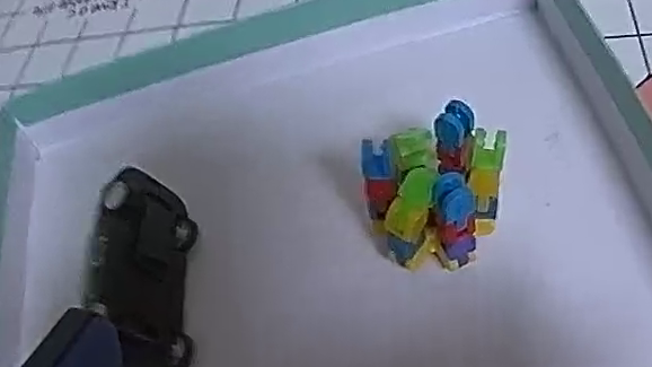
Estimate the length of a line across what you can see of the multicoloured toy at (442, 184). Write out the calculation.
True size ~ 3.8 cm
Edges: (363, 184), (499, 184)
Apparent size = 499 - 363 = 136 px
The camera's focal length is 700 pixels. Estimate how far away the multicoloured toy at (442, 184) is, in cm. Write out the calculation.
Distance from the camera = focal length * true size / apparent size = 700 * 3.8 / 136 = 19.6 cm
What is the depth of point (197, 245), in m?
0.233
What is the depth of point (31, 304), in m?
0.227
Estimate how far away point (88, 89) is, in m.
0.264
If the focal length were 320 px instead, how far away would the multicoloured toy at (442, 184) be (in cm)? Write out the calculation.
Distance from the camera = focal length * true size / apparent size = 320 * 3.8 / 136 = 8.9 cm
